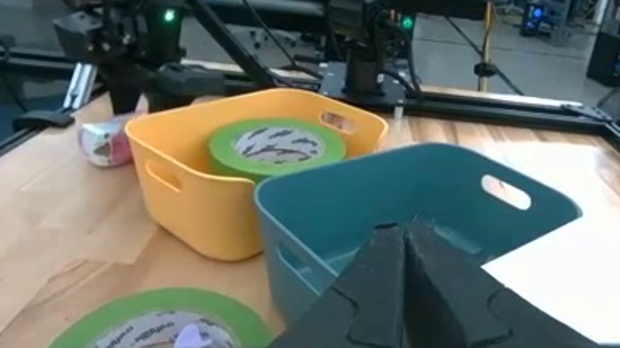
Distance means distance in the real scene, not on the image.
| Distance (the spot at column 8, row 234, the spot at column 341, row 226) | 25.5 cm. |
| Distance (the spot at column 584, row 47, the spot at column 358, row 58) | 588.3 cm. |
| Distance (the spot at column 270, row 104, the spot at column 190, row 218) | 17.5 cm. |
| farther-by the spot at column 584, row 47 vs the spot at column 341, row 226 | 515.6 cm. |
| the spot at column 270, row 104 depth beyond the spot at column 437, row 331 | 41.5 cm. |
